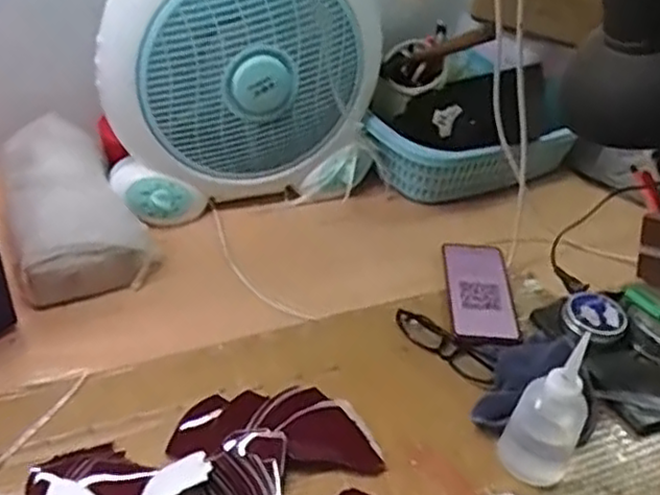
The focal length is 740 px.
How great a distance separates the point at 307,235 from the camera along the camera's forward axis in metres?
1.061

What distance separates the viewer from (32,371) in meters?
0.769

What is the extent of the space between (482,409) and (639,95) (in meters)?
0.332

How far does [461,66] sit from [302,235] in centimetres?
34.1

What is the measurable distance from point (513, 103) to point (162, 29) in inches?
15.89

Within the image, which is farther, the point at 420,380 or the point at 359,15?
the point at 359,15

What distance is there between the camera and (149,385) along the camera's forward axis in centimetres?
74.6

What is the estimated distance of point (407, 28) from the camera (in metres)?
1.018

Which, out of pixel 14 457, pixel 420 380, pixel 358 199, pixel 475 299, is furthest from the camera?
pixel 358 199

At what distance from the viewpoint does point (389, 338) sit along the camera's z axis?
0.821m

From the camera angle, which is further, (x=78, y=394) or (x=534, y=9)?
(x=534, y=9)

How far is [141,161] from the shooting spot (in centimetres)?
92.4

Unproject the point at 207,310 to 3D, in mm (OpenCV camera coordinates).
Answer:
(-151, 78, 910)

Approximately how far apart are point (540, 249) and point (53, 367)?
596 millimetres

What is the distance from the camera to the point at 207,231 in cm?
99.5

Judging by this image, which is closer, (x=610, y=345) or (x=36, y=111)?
(x=610, y=345)

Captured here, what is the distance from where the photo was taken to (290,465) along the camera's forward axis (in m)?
0.677

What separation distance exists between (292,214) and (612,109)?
0.472 metres

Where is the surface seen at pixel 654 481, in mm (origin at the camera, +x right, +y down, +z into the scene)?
(312, 225, 710)

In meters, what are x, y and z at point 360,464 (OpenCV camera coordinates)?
(0.029, 0.204, 0.693)

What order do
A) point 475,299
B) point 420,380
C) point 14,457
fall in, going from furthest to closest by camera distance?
point 475,299
point 420,380
point 14,457

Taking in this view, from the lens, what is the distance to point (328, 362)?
2.566 ft

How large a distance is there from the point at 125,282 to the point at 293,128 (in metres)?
0.282
